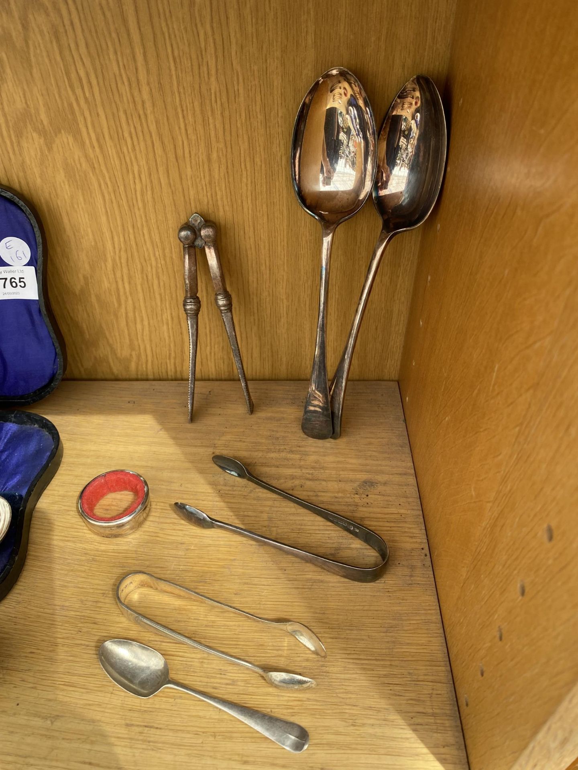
### Less than 800mm from the camera: is that where the pair of silver nutcrackers @ (192, 302) is? Return a boolean.
True

### Estimate the distance from the camera to the silver sugar tongs @ (286, 548).
About 361mm from the camera.

### The spoon handle @ (318, 372) from the silver sugar tongs @ (286, 548), distance?
Roughly 103mm in a straight line.

### is the camera less than 600mm away from the spoon handle @ (318, 372)
Return a boolean.
True

### I need to know: is point (48, 589) over 700mm from the camera? Return a boolean.
False

### Of point (289, 364) and point (57, 25), which is a longer way from the camera?
Probably point (289, 364).

### How far is point (289, 364) away from the pair of silver nutcrackers @ (192, 302)?
Looks like 89mm.

